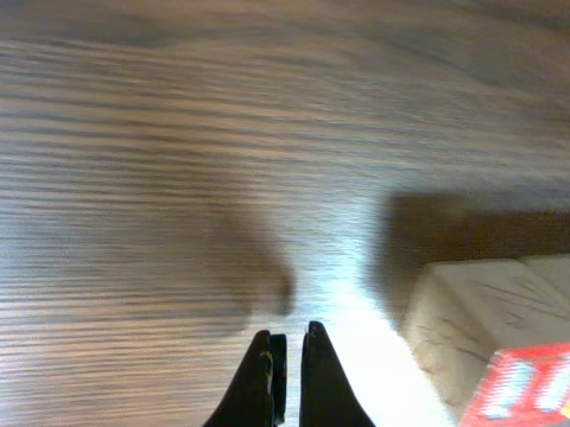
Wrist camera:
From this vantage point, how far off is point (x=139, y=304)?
Around 4 inches.
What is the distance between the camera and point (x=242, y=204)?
Around 3 inches.
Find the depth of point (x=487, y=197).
Around 4 inches.
